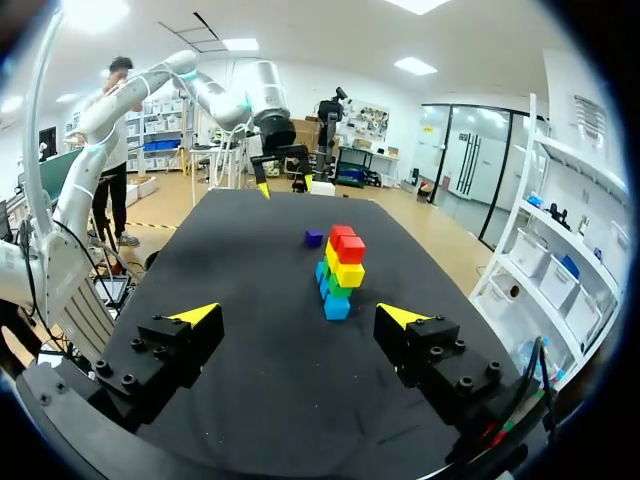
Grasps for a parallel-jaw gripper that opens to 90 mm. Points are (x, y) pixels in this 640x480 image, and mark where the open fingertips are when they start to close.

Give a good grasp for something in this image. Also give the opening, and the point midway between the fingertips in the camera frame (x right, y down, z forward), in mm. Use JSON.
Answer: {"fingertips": [[303, 241], [323, 240]], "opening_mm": 52, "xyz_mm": [16, 18, 499]}

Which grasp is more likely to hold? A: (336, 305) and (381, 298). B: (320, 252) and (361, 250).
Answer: B

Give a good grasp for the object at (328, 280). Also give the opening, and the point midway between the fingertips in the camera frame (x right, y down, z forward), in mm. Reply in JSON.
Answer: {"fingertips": [[323, 255], [367, 257]], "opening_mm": 69, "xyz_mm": [58, 34, 308]}

